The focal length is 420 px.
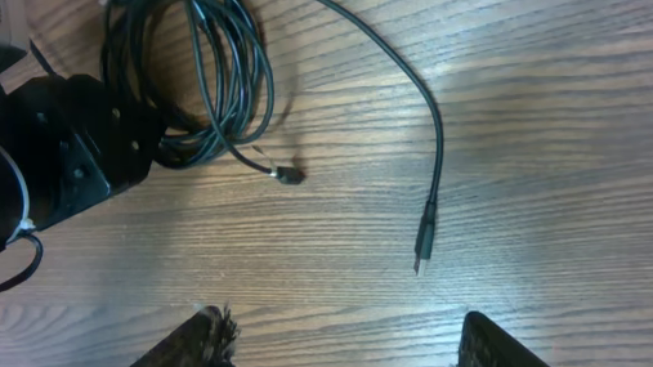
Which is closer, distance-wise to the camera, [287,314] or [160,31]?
[160,31]

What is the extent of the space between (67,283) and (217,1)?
12.60 inches

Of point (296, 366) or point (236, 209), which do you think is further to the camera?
point (296, 366)

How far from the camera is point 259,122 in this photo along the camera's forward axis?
0.295 m

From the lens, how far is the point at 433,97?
249 mm

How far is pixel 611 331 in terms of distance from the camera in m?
0.256

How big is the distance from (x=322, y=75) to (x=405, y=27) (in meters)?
0.060

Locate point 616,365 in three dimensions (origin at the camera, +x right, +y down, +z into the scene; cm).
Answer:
(19.0, 11.9, 26.2)

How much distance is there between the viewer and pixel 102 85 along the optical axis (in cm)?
24.7

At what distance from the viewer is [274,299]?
341 millimetres

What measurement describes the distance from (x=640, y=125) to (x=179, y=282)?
356 millimetres

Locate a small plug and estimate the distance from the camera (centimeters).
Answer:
(287, 174), 29.7 centimeters

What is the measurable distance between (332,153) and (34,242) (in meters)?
0.321

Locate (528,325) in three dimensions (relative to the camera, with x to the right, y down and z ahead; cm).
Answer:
(13.7, 9.6, 27.4)

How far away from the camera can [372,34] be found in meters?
0.249

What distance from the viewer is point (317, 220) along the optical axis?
0.304 m

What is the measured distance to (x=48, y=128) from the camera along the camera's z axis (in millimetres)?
218
